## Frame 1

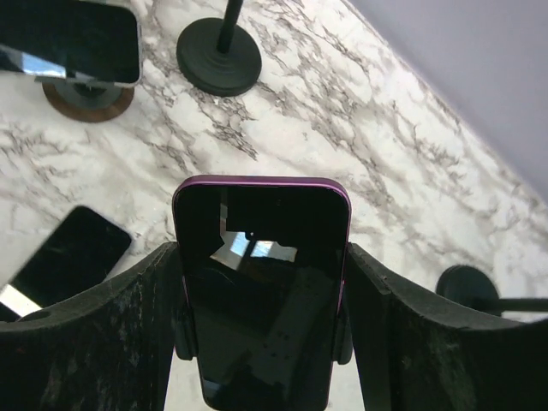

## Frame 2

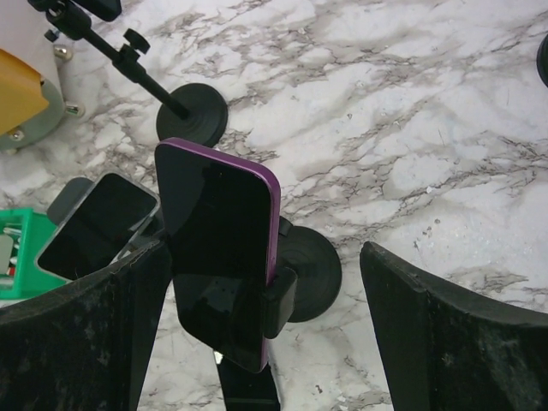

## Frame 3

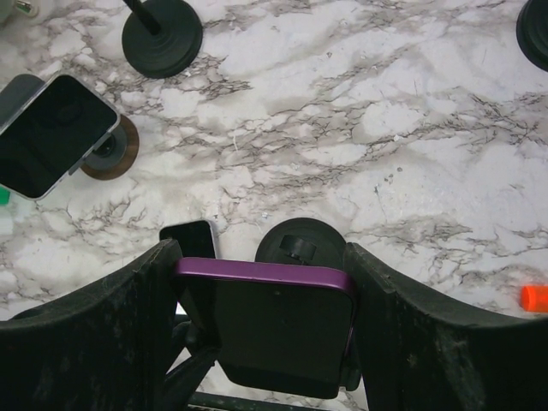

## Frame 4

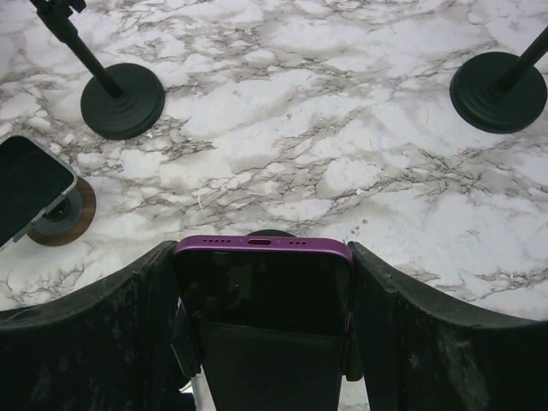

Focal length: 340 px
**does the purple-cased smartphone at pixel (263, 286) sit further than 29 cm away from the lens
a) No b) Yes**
a) No

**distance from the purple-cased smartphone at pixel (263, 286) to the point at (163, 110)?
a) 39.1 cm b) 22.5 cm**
a) 39.1 cm

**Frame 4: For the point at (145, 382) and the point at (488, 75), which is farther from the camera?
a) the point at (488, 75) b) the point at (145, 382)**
a) the point at (488, 75)

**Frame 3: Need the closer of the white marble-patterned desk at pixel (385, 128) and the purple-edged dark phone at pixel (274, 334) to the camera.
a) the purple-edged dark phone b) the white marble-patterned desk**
a) the purple-edged dark phone

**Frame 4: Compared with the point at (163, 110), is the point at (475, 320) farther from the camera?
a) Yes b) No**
b) No

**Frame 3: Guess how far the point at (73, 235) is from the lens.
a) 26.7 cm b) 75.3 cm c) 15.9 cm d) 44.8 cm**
d) 44.8 cm

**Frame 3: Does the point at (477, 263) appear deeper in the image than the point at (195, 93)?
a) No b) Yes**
a) No

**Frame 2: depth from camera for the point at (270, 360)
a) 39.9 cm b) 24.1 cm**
a) 39.9 cm

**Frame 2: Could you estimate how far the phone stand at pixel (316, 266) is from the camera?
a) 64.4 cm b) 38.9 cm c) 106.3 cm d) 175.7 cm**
b) 38.9 cm

